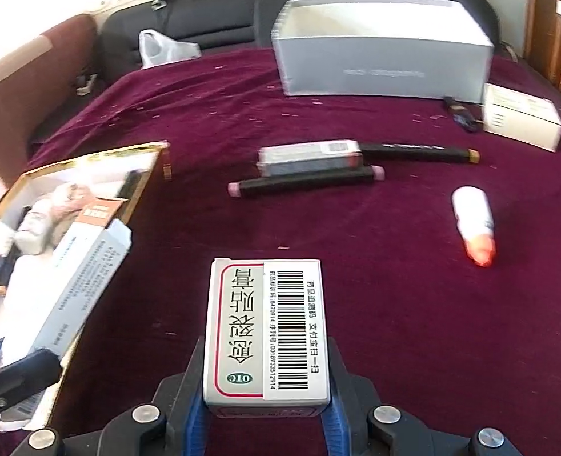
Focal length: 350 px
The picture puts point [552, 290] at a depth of 21.8 cm.
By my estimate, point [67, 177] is 38.7 cm from the camera.
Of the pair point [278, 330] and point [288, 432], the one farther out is point [288, 432].
